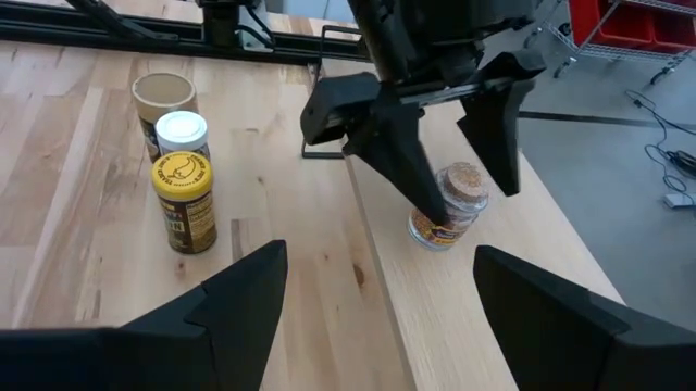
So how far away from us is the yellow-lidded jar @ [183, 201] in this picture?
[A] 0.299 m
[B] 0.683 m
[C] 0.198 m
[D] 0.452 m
A
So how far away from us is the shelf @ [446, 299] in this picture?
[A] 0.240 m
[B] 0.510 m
A
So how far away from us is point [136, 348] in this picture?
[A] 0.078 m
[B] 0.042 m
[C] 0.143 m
B
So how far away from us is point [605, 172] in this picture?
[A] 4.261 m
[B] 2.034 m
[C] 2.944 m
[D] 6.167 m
B
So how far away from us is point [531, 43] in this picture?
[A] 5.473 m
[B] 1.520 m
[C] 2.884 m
C
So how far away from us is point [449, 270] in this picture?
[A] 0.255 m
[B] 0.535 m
A
